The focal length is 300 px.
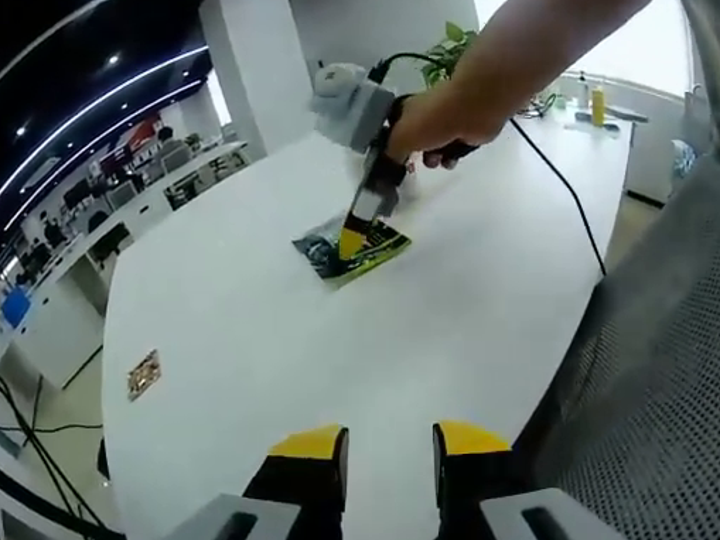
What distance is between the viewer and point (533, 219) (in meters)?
0.335

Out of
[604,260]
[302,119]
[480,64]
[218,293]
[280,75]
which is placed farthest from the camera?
[302,119]

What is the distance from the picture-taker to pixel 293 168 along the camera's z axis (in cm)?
80.3

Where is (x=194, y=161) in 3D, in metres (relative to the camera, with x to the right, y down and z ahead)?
(-1.662, -1.094, 2.521)

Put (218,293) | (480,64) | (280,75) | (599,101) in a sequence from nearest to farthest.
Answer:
(480,64), (218,293), (599,101), (280,75)

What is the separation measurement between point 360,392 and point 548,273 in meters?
0.215

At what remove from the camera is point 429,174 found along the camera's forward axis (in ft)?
1.698

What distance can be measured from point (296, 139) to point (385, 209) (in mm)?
2799

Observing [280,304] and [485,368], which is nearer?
[485,368]

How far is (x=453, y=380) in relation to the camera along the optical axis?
204mm

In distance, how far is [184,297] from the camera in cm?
41.6

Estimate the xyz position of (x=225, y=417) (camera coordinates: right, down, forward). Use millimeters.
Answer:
(-125, 130, 227)

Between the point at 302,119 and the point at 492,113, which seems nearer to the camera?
the point at 492,113

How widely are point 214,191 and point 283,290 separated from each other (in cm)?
77.0

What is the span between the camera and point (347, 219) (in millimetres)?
308

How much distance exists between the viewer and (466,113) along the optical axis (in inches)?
8.28

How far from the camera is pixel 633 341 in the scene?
0.495 feet

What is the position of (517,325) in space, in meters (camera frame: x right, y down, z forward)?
(0.132, 0.046, 0.224)

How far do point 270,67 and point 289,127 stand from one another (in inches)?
26.30

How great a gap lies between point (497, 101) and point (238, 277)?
0.384 meters

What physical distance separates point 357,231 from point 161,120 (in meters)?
6.478

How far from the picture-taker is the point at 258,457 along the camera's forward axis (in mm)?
191

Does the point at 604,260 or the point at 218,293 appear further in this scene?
the point at 218,293
